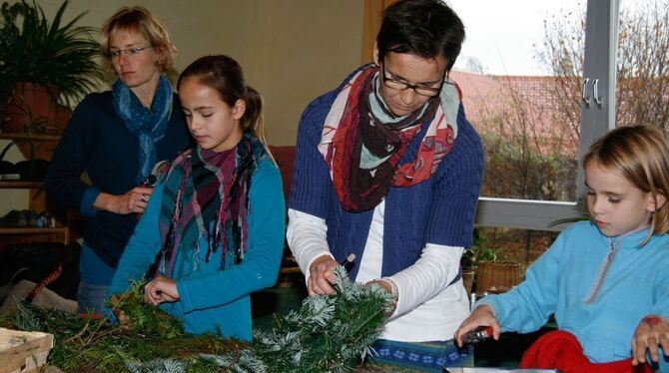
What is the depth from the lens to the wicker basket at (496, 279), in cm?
594.9
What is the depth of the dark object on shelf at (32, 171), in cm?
532.8
